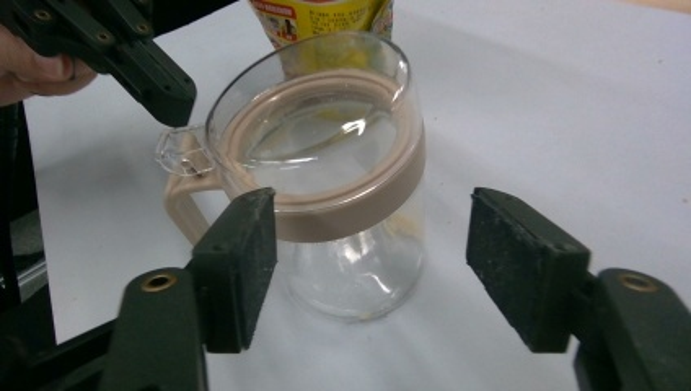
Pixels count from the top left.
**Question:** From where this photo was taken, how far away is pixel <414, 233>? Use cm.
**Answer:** Approx. 20.3 cm.

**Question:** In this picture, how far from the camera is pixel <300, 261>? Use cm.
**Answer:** Approx. 20.6 cm.

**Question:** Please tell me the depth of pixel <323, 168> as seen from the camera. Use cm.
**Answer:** Approx. 13.2 cm.

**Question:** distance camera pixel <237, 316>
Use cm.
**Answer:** Approx. 6.9 cm.

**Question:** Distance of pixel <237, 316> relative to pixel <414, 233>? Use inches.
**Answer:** Approx. 5.8 in.

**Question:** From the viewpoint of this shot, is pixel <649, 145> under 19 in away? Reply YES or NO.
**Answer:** YES.

